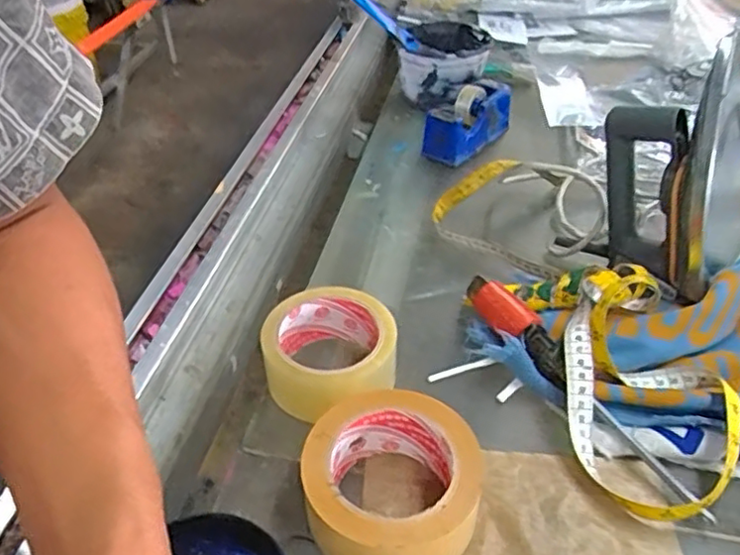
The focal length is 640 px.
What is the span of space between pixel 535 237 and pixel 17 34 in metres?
0.512

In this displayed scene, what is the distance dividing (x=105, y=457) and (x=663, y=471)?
1.216 feet

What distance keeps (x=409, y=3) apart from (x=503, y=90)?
0.449 m

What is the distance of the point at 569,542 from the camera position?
16.20 inches

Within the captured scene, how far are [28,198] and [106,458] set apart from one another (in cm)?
14.3

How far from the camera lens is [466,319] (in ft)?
1.814

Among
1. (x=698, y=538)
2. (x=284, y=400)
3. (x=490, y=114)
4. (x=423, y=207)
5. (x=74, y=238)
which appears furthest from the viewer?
(x=490, y=114)

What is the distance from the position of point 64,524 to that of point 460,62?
29.28 inches

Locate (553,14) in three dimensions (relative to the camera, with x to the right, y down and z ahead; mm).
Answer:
(314, -450, 1104)

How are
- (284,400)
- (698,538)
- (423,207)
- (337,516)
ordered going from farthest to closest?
(423,207), (284,400), (698,538), (337,516)

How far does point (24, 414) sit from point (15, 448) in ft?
0.045

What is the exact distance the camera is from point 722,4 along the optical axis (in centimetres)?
108.2

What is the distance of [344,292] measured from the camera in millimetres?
516

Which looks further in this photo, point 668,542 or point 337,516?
point 668,542

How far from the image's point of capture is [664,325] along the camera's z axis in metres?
0.494

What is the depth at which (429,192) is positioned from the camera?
0.719 metres

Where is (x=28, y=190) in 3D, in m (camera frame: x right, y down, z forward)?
(-0.164, -0.042, 0.305)

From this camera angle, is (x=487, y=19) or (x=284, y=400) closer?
(x=284, y=400)

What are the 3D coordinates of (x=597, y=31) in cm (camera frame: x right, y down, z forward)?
(38.9, -42.0, 110.3)

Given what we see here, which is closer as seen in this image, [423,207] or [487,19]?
[423,207]

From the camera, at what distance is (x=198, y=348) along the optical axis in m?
0.545

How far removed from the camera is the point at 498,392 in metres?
0.501

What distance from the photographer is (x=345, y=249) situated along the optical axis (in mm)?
659
